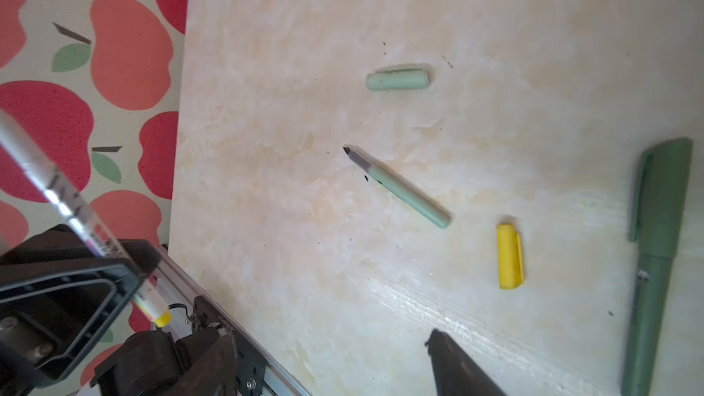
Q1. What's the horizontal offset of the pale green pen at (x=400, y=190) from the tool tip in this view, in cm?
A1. 6 right

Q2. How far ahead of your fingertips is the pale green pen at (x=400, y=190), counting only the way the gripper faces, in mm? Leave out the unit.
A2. 145

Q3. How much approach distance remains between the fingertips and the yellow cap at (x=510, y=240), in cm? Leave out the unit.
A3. 9

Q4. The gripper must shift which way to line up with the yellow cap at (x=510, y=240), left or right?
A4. right

